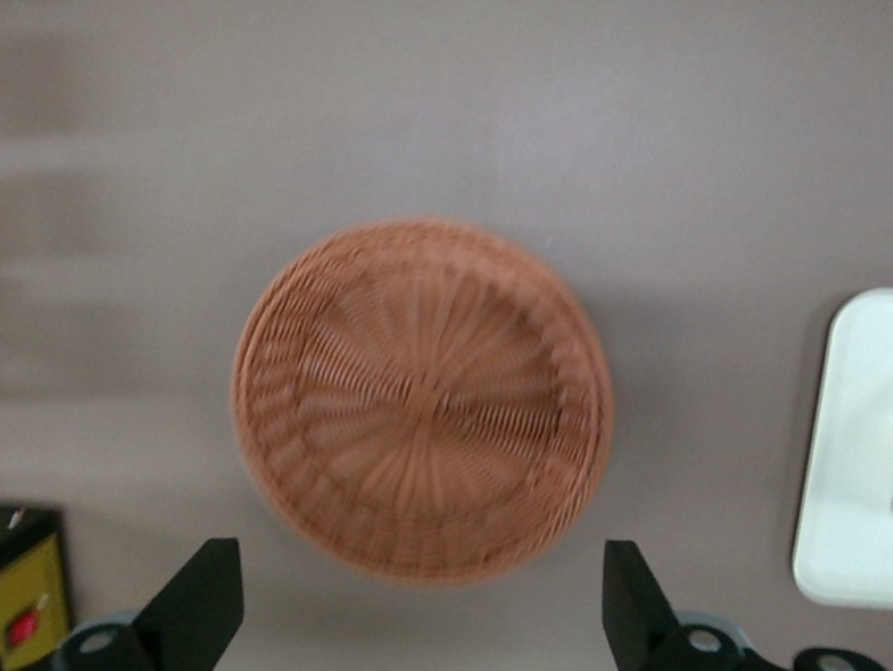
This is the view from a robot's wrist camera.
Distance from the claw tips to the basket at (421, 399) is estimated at 14 in.
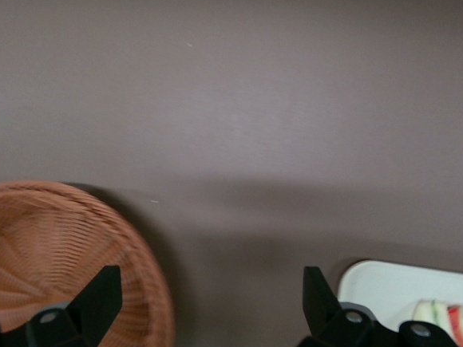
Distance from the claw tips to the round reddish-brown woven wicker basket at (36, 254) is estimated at 12 in.
